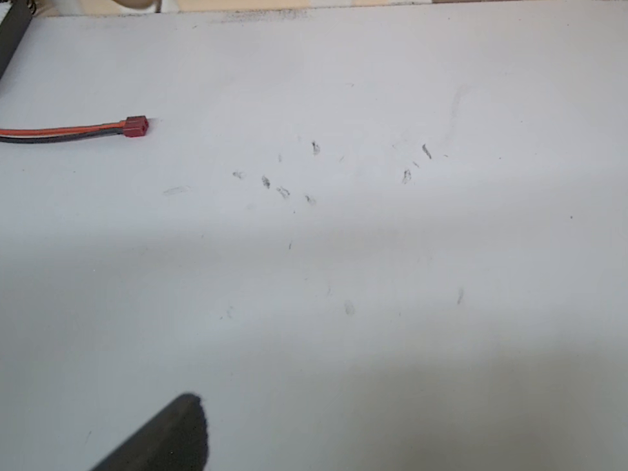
Prompt: is the spot at pixel (x=542, y=37) behind the spot at pixel (x=308, y=351) depth-wise
(Y/N)
Response: Y

Prompt: Estimate the distance between the camera and the spot at pixel (x=257, y=284). Reply in plain English.
Response: Somewhere near 0.235 metres.

Prompt: Can you tell how far the spot at pixel (x=276, y=417) is from the camera? Reply in plain English.
Response: About 0.195 metres.

Prompt: How much distance separates the camera from the spot at pixel (x=84, y=203)? Reply in plain English.
Response: Roughly 0.291 metres from the viewpoint.

Prompt: Which is the far one, the spot at pixel (x=200, y=99) or the spot at pixel (x=297, y=291)? Reply in plain English.
Response: The more distant is the spot at pixel (x=200, y=99).

Prompt: I'd like to know the distance between the spot at pixel (x=542, y=37) and the spot at pixel (x=200, y=99). Reply in plain English.
Response: They're about 0.300 metres apart.

Prompt: Based on this photo, what's the distance between the spot at pixel (x=297, y=291) and the spot at pixel (x=257, y=284)? Reply in plain English.
Response: Somewhere around 0.021 metres.

